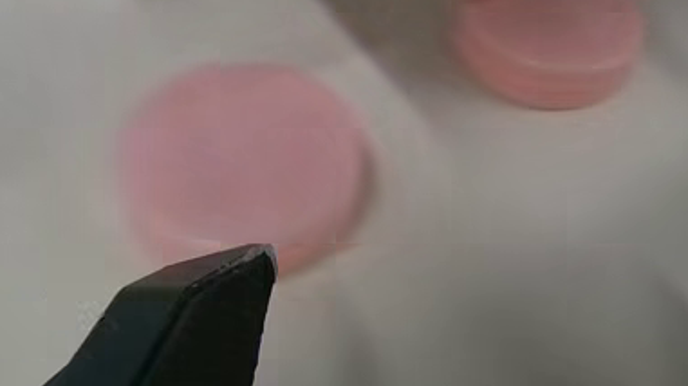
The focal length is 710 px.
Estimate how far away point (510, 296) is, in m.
0.164
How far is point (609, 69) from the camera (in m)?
0.204
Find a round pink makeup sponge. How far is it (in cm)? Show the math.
Pixel: (549, 29)
Opposite edges: (458, 17), (642, 43)
Span in the image = √((642 − 458)² + (43 − 17)²) = 186 px
True span ≈ 5.5 cm
Depth = focal length × true span ÷ span in the image = 710 × 5.5 ÷ 186 = 21.0 cm
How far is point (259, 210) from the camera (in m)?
0.160
